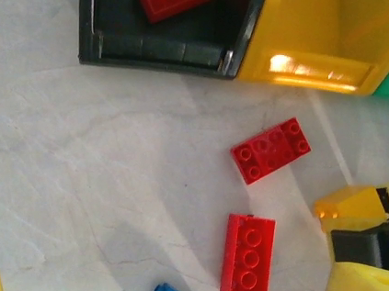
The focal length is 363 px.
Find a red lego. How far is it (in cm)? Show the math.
Location: (248, 257)
Opposite edges: (224, 255), (271, 261)
Size in pixels = √((271 − 224)² + (261 − 255)²) = 47 px
Real size ≈ 3.6 cm
Depth = focal length × real size / size in pixels = 363 × 3.6 / 47 = 27.8 cm
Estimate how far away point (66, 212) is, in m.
0.277
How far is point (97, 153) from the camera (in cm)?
28.6
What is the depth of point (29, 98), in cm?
28.1
